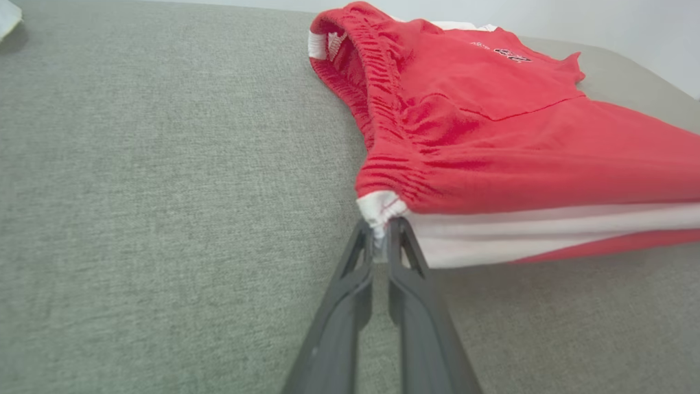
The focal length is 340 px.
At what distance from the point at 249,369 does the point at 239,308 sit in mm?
23

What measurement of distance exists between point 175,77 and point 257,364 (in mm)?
184

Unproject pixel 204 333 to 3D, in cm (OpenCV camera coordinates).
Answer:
(-5.4, 5.0, 12.3)

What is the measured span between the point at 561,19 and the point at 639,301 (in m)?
0.724

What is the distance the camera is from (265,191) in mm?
168

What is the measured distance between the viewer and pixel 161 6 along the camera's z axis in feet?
1.010

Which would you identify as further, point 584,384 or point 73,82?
point 73,82

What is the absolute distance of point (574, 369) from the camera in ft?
0.451

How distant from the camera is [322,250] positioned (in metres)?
0.152

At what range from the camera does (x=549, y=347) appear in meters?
0.142

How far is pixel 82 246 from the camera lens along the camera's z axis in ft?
0.449

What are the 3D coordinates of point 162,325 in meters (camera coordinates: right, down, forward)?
(-0.069, 0.047, 0.123)

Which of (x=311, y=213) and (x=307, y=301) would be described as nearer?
(x=307, y=301)

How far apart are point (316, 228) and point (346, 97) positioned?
0.103 meters

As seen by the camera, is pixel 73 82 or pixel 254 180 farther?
pixel 73 82

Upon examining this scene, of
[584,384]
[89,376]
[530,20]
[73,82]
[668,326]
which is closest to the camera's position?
[89,376]

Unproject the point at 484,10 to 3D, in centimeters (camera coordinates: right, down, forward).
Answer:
(25.1, -35.0, 62.2)

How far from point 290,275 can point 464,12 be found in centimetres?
64.7

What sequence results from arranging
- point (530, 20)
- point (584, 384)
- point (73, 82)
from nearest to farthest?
1. point (584, 384)
2. point (73, 82)
3. point (530, 20)

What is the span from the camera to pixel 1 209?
0.142 metres

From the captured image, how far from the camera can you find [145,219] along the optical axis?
149mm

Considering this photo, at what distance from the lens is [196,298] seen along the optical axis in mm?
131

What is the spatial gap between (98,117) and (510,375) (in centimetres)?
24.0
